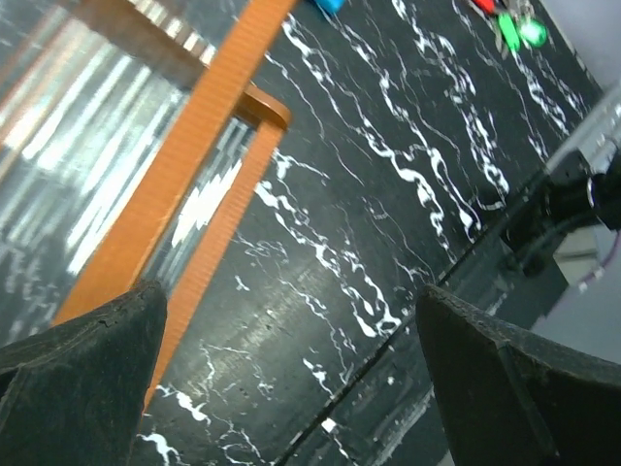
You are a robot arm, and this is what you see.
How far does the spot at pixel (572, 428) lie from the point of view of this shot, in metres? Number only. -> 0.065
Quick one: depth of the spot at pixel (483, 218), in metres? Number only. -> 0.487
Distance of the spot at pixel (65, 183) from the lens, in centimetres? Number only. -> 30.8
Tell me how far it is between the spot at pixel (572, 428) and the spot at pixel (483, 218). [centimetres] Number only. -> 45.2
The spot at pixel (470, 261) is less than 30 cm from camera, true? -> No
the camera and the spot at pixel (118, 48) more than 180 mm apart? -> Yes
